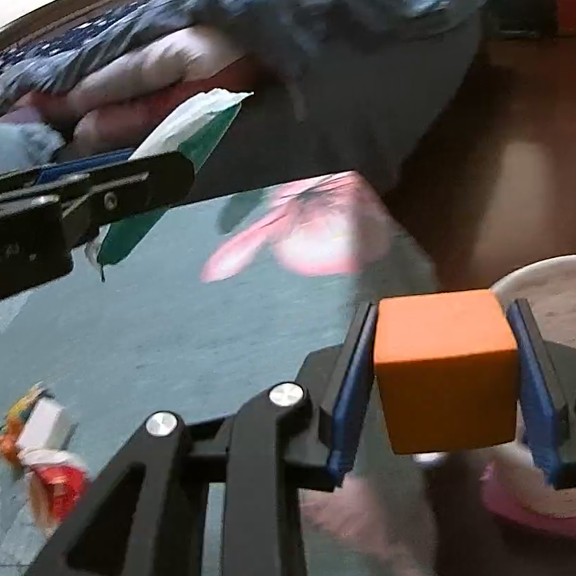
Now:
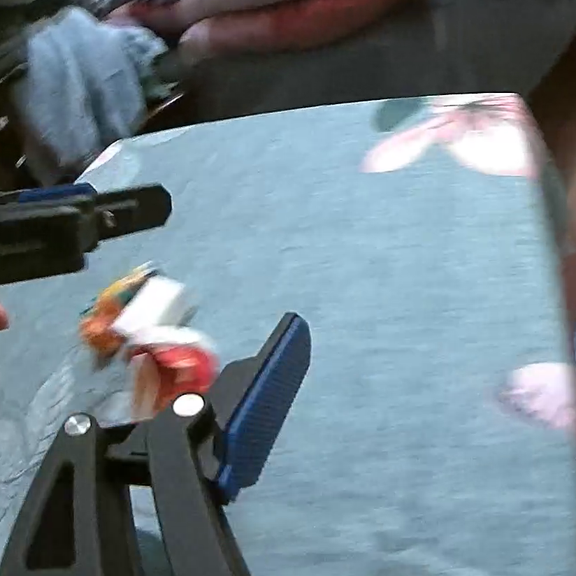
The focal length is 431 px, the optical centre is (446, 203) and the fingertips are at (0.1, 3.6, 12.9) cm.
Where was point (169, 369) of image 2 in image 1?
[49, 485]
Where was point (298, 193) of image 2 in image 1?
[150, 308]
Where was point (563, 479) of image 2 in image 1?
out of view
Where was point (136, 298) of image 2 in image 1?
[31, 419]
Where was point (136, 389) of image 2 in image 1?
[33, 499]
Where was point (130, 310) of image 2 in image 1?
[27, 430]
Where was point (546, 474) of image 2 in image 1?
out of view
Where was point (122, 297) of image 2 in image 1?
[23, 416]
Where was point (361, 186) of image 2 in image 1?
[200, 297]
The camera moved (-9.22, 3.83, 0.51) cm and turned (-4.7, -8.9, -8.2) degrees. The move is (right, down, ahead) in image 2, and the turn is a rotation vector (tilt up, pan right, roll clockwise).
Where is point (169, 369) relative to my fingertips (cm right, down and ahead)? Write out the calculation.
In image 1: (49, 485)
Lens distortion: too large to triangulate
Depth ~ 16.3 cm
Right of the camera ~ -13.2 cm
Down from the camera ~ 7.9 cm
From the fingertips = (right, down, depth) - fingertips = (-13.2, 7.9, 16.3) - (0.1, 3.6, 12.9) = (-13.3, 4.3, 3.4) cm
If I closed now, would that point be between the fingertips? no
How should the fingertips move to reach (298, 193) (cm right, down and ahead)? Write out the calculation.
In image 1: (150, 308)
Lens distortion: too large to triangulate
Depth ~ 32.9 cm
Right of the camera ~ -11.8 cm
Down from the camera ~ -0.7 cm
From the fingertips = (right, down, depth) - fingertips = (-11.8, -0.7, 32.9) - (0.1, 3.6, 12.9) = (-11.9, -4.3, 20.0) cm
If I closed now, would that point be between the fingertips? no
